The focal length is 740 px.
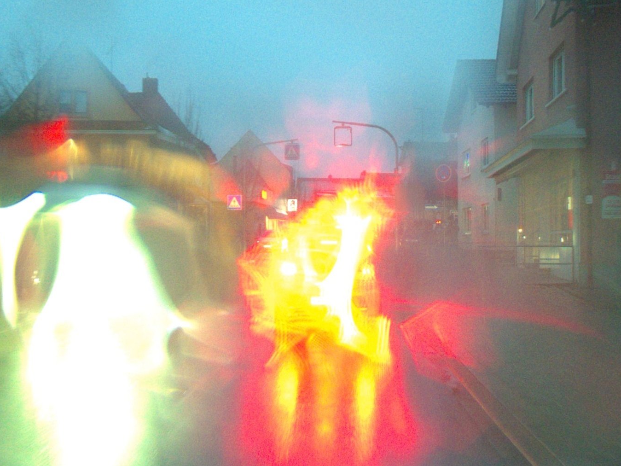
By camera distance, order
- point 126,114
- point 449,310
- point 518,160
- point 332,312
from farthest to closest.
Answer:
point 126,114, point 518,160, point 449,310, point 332,312

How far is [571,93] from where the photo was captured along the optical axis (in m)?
19.4

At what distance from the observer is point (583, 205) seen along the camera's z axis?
1856 cm

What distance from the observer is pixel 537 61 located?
23.8m

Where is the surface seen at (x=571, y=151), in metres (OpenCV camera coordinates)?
(6.60, -1.95, 18.87)

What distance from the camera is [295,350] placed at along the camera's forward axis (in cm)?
1109

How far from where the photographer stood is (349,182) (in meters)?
32.8

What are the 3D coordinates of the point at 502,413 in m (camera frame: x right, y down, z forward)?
(1.60, 1.44, 6.24)

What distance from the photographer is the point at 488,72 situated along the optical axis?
111ft

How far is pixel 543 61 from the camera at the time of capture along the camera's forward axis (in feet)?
74.9

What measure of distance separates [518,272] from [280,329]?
510 inches

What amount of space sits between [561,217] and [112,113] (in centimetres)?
3146

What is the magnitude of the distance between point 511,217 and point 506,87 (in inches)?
211

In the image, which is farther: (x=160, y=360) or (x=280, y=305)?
(x=280, y=305)

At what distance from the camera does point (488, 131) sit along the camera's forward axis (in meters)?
32.8

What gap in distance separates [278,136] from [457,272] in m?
15.4

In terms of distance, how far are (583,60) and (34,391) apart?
15903 millimetres

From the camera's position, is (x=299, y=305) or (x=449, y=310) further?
(x=449, y=310)

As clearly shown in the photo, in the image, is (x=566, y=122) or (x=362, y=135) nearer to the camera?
(x=566, y=122)

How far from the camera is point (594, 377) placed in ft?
24.5

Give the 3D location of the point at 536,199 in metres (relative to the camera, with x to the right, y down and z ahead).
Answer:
(7.29, -1.02, 24.04)

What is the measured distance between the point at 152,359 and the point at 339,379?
3.40 m

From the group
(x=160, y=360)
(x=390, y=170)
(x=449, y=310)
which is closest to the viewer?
(x=160, y=360)
